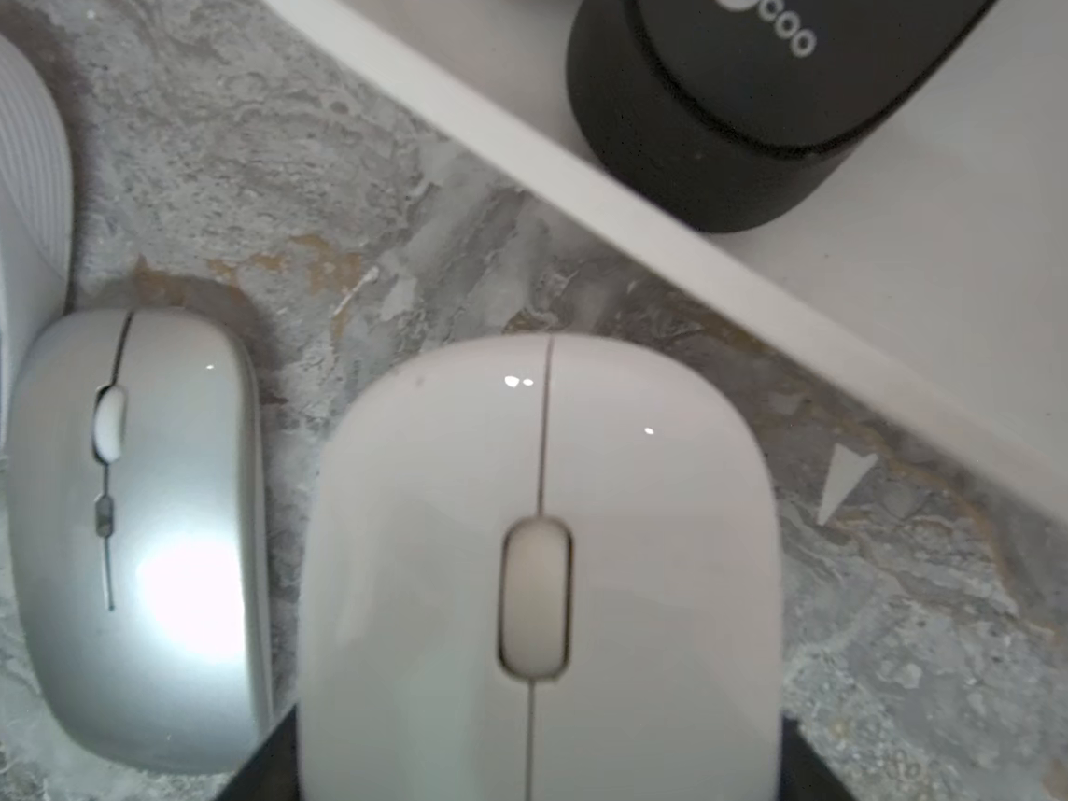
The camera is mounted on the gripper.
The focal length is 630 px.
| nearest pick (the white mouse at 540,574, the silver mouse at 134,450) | white mouse |
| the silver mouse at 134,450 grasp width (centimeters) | 5.8 |
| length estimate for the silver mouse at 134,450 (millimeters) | 107 |
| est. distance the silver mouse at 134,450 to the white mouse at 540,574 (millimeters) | 112 |
